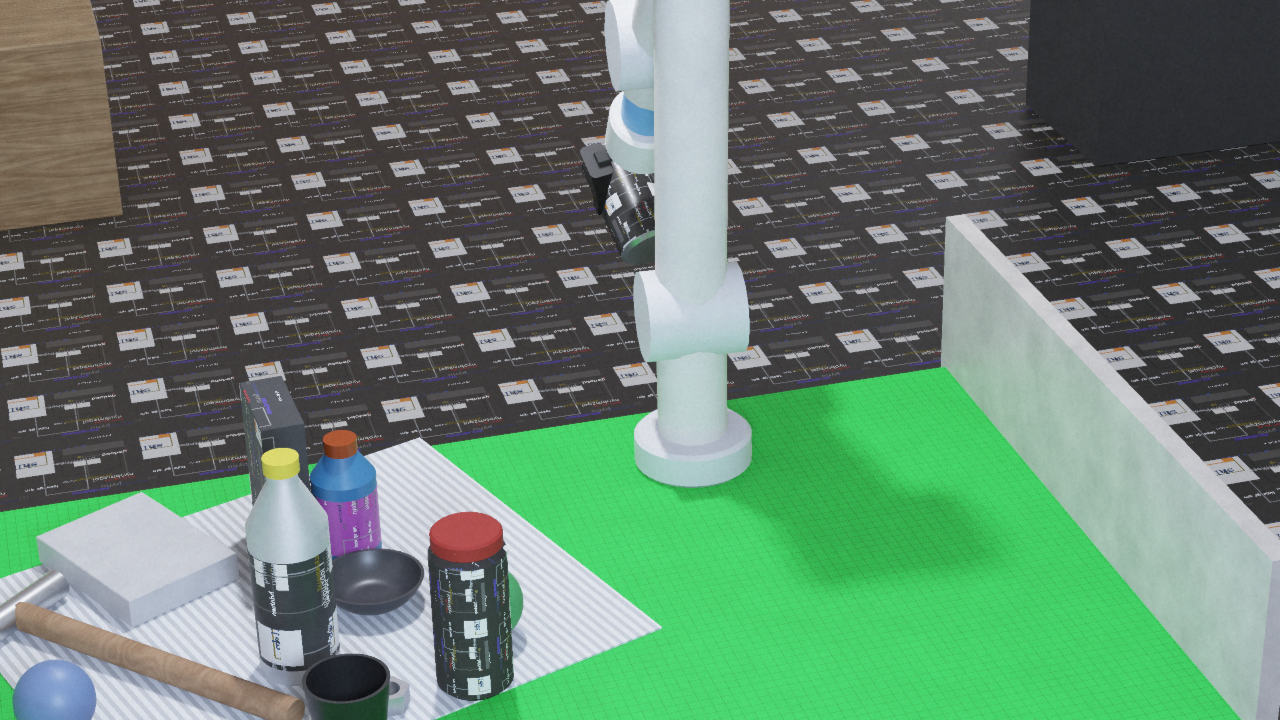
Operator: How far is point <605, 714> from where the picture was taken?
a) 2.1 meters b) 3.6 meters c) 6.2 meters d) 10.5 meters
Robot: a
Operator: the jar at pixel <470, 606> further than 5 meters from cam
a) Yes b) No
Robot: b
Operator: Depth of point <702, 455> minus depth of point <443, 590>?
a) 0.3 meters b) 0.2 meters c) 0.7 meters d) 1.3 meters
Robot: a
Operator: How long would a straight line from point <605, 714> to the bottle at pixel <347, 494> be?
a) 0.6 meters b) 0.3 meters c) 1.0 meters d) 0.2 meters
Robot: b
